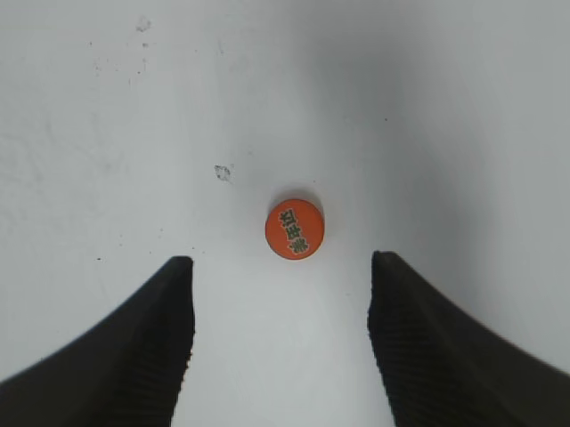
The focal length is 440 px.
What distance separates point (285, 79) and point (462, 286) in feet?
0.425

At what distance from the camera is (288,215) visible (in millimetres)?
199

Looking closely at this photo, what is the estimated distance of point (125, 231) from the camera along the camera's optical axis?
22.3cm

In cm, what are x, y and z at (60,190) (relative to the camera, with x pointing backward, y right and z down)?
(-22.4, -11.6, -0.3)

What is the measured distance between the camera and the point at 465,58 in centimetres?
20.0

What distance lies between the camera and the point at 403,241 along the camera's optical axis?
0.210 m

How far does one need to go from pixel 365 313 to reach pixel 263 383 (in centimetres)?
6.4

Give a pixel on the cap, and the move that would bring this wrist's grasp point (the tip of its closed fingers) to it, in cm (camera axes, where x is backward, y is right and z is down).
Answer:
[294, 226], offset (-7.8, 0.4, -1.2)

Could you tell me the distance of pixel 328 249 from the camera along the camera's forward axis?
0.700 ft

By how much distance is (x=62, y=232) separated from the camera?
0.226 metres

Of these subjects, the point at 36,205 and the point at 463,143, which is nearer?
the point at 463,143

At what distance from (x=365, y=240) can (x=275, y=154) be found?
0.198 ft

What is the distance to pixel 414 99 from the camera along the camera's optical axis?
0.204 meters

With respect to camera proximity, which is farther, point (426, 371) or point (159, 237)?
point (159, 237)

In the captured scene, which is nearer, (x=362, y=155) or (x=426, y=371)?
(x=426, y=371)

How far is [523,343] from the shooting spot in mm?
209

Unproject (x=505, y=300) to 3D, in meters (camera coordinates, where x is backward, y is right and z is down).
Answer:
(-0.208, 0.103, 0.049)

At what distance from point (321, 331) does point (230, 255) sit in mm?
59
